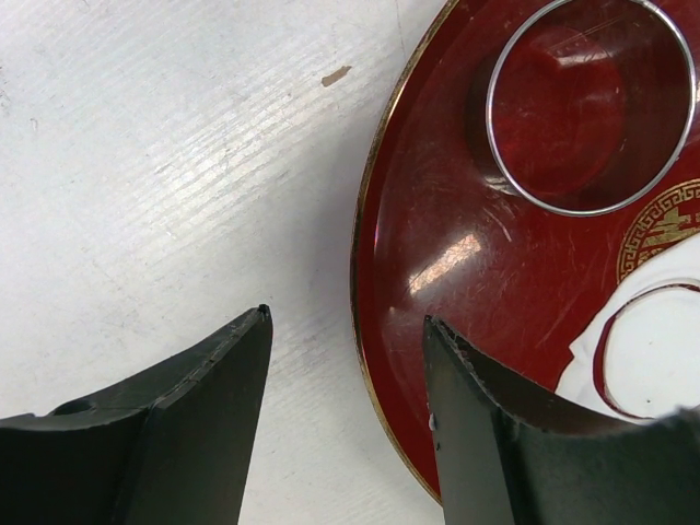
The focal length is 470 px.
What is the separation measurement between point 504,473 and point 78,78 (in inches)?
7.57

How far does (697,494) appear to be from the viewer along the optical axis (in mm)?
31

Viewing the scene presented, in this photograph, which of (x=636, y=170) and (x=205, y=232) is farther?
(x=205, y=232)

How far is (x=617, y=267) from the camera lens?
0.653ft

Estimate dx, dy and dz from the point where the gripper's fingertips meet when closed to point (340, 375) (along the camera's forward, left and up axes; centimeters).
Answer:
(6.0, 0.2, -3.1)

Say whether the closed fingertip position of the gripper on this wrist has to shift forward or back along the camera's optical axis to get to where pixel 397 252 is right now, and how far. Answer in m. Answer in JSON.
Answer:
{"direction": "forward", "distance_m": 0.044}

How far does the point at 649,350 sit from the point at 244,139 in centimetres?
19.7

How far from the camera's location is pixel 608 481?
0.136 ft

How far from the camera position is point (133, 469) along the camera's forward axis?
64 mm

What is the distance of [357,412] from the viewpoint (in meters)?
0.214

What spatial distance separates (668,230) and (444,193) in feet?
0.323

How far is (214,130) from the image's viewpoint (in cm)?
18.2

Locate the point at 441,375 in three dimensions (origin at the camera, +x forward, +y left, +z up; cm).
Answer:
(11.0, -2.1, -2.7)

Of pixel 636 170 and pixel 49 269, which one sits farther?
pixel 49 269

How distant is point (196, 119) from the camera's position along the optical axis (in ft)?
0.594

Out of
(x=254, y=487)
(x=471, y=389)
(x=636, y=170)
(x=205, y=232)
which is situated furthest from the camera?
(x=254, y=487)

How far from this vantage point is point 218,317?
20.0cm

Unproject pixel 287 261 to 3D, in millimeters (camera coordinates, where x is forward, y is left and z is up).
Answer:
(196, 26, 0)

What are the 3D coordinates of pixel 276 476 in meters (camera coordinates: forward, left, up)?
(0.221, 0.035, -0.100)

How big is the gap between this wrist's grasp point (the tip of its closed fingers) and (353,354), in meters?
0.062

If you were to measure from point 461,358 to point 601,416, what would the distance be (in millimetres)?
32

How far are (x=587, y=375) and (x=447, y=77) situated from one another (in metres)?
0.144

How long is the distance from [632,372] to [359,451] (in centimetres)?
13.0

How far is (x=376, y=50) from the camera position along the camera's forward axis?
0.178m

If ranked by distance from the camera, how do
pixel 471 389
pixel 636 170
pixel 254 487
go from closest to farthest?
pixel 471 389, pixel 636 170, pixel 254 487

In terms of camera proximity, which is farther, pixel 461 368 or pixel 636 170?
pixel 636 170

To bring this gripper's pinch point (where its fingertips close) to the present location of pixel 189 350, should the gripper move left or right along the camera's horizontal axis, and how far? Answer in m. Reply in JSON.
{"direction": "left", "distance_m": 0.035}
